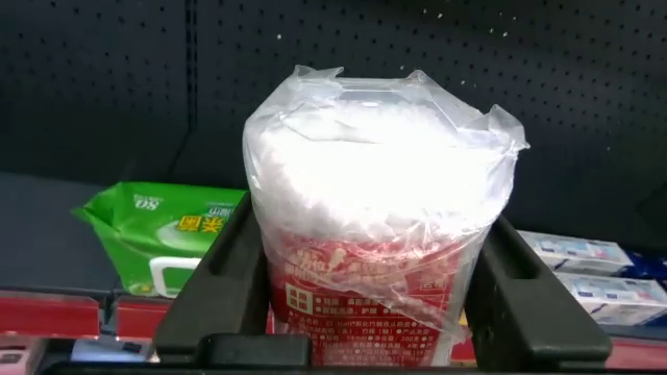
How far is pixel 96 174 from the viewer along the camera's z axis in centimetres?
38.7
